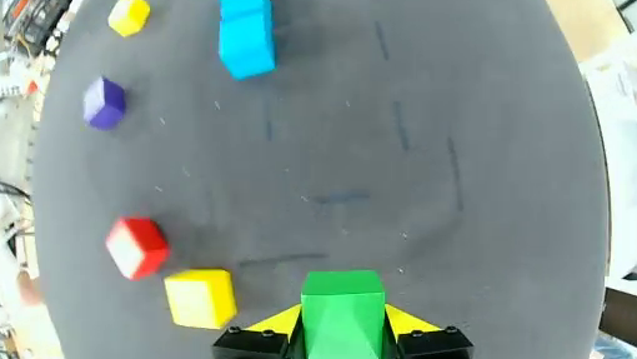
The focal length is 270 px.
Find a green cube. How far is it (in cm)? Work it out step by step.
Pixel: (342, 303)
Endpoints: (302, 317), (384, 317)
Size in the image = 384 − 302 = 82 px
Physical size ≈ 2.8 cm
Depth = focal length × physical size ÷ size in the image = 270 × 2.8 ÷ 82 = 9.2 cm
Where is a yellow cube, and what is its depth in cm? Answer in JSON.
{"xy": [201, 299], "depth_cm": 12.6}
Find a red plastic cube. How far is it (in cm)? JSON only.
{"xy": [138, 247], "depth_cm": 12.5}
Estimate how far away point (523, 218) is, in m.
0.160
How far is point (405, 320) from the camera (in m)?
0.084
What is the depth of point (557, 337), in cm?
16.3
